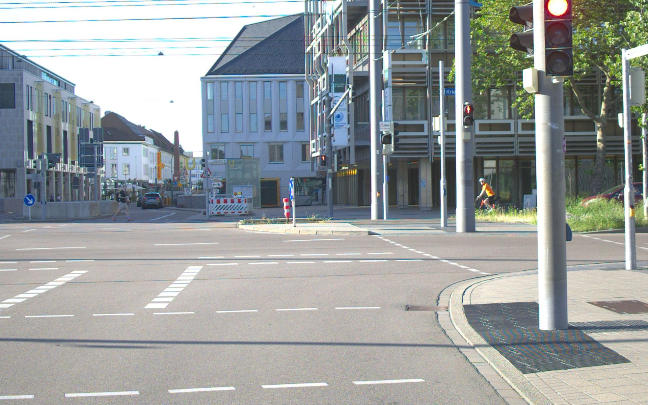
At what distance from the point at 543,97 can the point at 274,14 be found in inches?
1135

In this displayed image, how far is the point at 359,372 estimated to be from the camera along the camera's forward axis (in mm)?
9161

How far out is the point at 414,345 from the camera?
10677 mm

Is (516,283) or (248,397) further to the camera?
(516,283)

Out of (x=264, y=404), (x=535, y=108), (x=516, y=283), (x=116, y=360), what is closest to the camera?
(x=264, y=404)

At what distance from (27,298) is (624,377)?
28.7 ft

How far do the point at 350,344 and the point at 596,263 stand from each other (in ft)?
36.8

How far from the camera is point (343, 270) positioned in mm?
19356

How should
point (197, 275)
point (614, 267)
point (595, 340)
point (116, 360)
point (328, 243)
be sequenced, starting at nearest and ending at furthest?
point (116, 360) < point (595, 340) < point (197, 275) < point (614, 267) < point (328, 243)

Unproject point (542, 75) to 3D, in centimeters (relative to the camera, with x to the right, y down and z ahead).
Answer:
(1287, -712, 6736)

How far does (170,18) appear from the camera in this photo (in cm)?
3692

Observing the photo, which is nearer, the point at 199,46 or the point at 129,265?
the point at 129,265

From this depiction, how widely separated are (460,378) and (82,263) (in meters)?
13.4

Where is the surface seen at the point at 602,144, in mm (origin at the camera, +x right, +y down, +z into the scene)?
(16461, -3106, 67787)

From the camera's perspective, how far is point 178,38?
34.1 meters

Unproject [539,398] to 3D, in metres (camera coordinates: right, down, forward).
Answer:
(1.53, 1.40, 8.14)

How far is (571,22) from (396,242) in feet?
113

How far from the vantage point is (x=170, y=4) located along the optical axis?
111 ft

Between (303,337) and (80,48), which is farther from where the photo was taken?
(80,48)

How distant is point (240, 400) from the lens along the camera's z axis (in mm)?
7943

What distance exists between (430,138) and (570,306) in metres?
52.4

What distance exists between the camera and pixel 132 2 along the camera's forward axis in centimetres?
3376

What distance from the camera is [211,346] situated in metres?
10.5
